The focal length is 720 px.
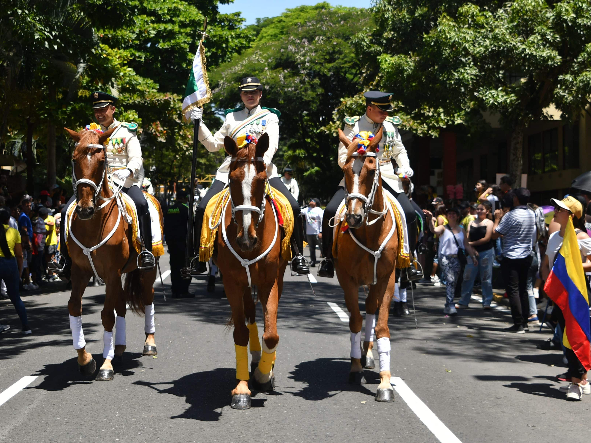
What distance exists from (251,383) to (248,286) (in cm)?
111

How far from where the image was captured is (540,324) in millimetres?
12035

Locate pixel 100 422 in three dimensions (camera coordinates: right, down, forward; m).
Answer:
(-1.70, 1.75, 6.35)

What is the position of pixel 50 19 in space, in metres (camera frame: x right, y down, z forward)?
(-4.87, -4.01, 14.43)

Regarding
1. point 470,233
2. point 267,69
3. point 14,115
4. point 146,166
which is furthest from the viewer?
point 146,166

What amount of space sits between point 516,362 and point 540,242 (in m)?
5.02

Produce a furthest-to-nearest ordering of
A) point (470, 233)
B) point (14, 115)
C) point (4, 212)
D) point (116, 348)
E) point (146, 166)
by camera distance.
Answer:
point (146, 166)
point (14, 115)
point (470, 233)
point (4, 212)
point (116, 348)

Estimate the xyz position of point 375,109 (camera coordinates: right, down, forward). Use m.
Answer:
(0.91, -1.27, 8.21)

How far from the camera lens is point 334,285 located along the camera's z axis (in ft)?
59.3

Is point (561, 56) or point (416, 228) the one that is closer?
point (416, 228)

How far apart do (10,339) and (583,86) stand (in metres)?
14.1

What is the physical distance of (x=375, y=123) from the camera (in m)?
8.34

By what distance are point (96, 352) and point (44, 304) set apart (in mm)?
5900

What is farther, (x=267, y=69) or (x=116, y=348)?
(x=267, y=69)

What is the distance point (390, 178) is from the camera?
874 centimetres

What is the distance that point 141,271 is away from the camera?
31.0 ft

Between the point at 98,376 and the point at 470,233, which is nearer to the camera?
the point at 98,376

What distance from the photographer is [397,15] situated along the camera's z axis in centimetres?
2625

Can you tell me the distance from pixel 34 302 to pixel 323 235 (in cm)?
899

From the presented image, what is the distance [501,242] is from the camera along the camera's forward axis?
46.0 feet

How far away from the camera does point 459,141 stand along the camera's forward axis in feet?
117

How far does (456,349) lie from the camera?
10.1 m

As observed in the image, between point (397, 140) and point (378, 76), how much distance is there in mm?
19338
